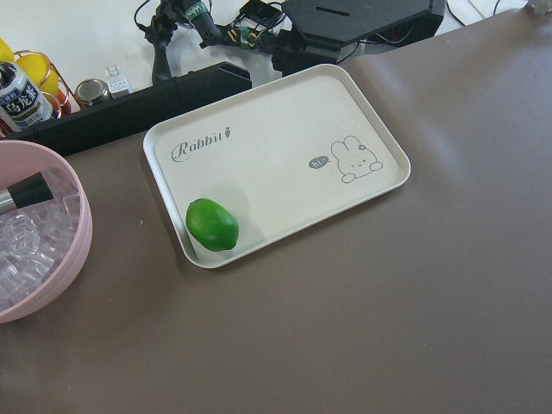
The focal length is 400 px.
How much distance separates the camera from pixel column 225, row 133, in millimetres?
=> 551 mm, roughly.
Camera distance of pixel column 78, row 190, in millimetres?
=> Depth: 426 mm.
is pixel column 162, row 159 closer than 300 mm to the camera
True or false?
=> false
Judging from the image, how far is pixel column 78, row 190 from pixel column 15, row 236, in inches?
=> ~3.0 in
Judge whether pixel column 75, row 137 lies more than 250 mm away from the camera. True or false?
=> true
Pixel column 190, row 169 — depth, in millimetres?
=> That's 527 mm.
